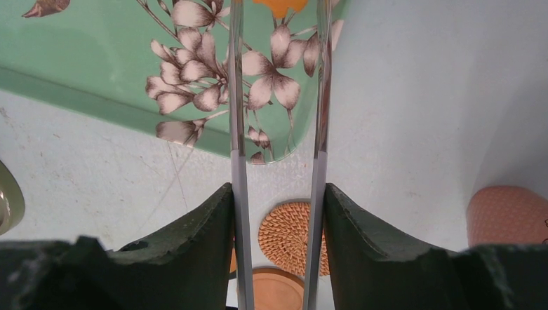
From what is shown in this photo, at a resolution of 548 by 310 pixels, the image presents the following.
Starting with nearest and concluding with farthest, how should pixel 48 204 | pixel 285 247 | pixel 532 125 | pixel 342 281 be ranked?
pixel 342 281, pixel 532 125, pixel 285 247, pixel 48 204

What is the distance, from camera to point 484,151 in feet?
0.752

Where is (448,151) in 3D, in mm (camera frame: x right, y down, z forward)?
(138, -2, 235)

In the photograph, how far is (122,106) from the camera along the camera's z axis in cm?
26.4

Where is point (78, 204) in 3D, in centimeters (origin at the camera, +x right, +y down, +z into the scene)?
(-22.4, 5.7, 35.0)

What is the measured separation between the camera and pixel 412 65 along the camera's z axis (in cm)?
20.7

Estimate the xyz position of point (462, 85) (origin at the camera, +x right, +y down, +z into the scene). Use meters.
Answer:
(0.132, -0.049, 0.208)

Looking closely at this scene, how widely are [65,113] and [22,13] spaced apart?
0.282 ft

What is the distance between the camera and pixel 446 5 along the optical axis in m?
0.186

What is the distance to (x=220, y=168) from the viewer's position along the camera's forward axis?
285 millimetres

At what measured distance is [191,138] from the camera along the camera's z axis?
10.05 inches

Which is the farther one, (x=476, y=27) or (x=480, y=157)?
(x=480, y=157)

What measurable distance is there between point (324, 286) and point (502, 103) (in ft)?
0.832

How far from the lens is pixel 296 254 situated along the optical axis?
0.318 metres

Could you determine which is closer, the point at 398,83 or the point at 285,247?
the point at 398,83

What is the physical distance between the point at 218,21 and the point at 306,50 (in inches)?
2.57

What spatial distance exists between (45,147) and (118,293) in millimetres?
337

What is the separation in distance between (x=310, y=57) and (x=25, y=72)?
248 mm

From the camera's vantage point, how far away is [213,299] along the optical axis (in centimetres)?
10.0

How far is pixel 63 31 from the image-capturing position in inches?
9.35

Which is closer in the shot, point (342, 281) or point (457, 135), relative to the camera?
point (342, 281)

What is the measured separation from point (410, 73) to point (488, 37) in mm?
50

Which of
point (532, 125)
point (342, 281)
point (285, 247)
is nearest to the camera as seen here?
point (342, 281)
